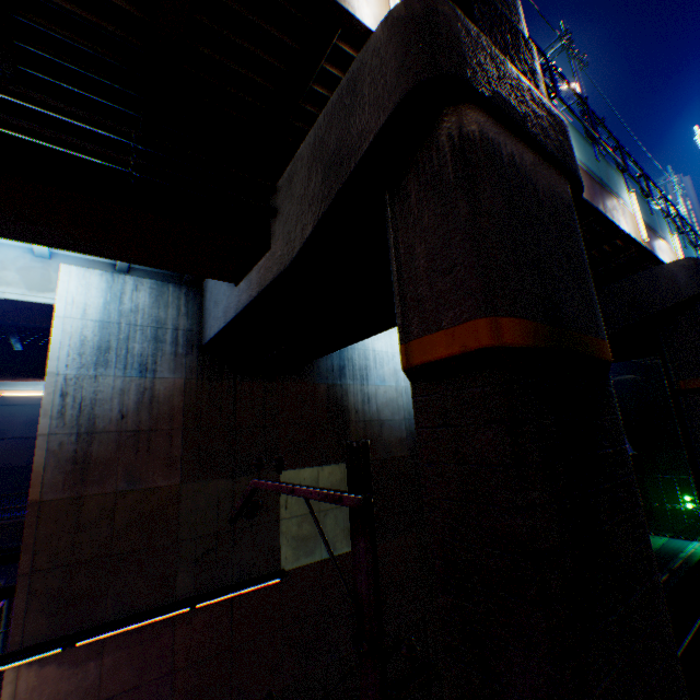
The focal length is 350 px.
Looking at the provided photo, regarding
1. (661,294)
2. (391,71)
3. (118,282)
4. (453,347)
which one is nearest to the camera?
(453,347)

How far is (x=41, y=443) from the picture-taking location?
8398 millimetres

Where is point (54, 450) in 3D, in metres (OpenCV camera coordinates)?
(-7.19, 2.43, 8.51)

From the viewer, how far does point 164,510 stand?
9.55 m

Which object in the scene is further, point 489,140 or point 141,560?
point 141,560

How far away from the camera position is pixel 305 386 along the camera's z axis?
13.0 metres

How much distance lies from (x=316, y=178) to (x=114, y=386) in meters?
7.94

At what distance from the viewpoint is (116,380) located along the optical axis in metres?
9.59

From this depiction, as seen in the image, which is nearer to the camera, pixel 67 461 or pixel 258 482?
pixel 258 482

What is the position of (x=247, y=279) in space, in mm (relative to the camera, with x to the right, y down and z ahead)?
(-2363, -1630, 8086)

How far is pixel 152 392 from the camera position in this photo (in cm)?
1002

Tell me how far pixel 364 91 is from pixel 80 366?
9.38 metres

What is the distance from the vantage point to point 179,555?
31.2 feet

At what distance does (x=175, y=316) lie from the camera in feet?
35.6

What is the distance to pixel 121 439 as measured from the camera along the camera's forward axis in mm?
9352

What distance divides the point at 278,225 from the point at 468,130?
388 cm

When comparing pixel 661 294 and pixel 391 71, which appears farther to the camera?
pixel 661 294

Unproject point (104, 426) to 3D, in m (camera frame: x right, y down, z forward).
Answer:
(-6.45, 2.00, 9.20)

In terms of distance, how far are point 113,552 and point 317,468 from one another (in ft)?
20.1

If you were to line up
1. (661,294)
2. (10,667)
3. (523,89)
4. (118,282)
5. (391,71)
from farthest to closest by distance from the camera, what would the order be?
(661,294)
(118,282)
(10,667)
(523,89)
(391,71)

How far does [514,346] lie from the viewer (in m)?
3.66

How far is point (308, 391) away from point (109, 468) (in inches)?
249

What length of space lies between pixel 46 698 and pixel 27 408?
34.3m
